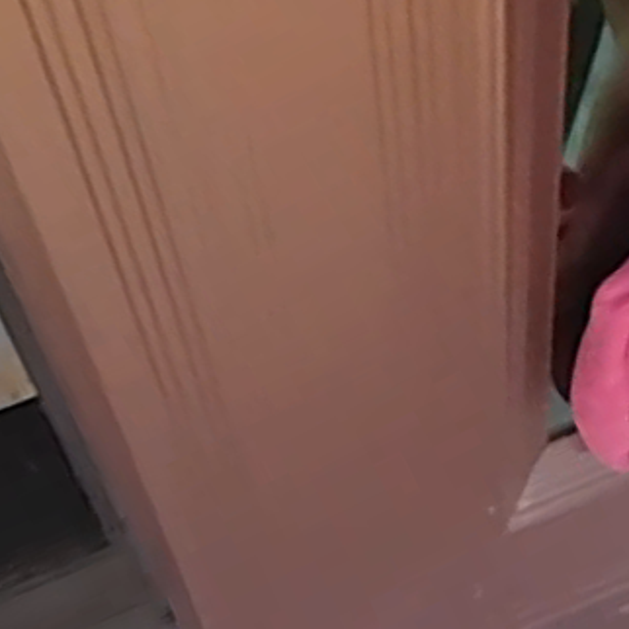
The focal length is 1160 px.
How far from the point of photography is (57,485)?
1118 mm

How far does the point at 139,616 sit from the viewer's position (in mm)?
1000

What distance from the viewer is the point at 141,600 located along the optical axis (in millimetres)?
1022

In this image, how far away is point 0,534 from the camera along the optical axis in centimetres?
109.4

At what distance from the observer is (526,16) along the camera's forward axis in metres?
0.29

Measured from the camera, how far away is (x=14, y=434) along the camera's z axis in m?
1.19

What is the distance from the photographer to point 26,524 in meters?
1.10
